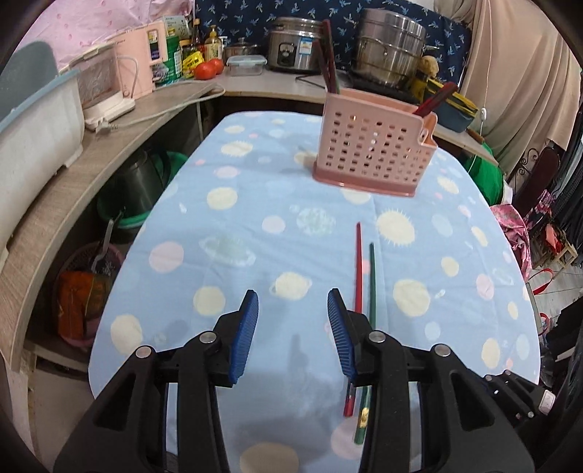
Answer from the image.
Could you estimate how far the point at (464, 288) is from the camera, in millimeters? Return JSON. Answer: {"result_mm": 244}
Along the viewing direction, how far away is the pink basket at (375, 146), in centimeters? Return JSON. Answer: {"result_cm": 28.6}
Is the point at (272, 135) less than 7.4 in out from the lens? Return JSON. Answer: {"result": false}
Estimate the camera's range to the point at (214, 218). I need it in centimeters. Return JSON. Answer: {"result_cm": 28.7}
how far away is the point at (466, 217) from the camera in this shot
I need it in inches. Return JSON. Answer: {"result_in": 13.3}
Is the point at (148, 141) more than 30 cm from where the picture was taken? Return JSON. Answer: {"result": true}
